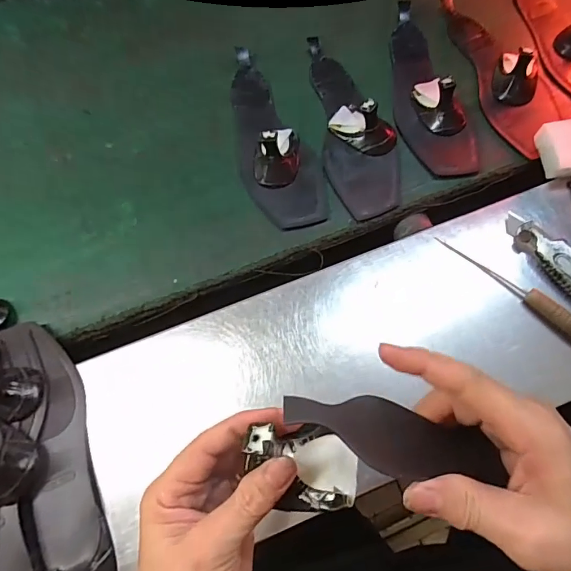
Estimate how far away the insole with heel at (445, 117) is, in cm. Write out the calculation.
Edge pixels: (399, 0), (466, 176)
Physical size ≈ 21.9 cm
Size in pixels = √((466 - 399)² + (176 - 0)²) = 188 px
Focal length ≈ 440 px
Distance from the camera = focal length × physical size / size in pixels = 440 × 21.9 / 188 = 51.3 cm
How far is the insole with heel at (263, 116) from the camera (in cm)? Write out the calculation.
Edge pixels: (234, 74), (327, 219)
Physical size ≈ 19.3 cm
Size in pixels = √((327 - 234)² + (219 - 74)²) = 172 px
Distance from the camera = focal length × physical size / size in pixels = 440 × 19.3 / 172 = 49.4 cm
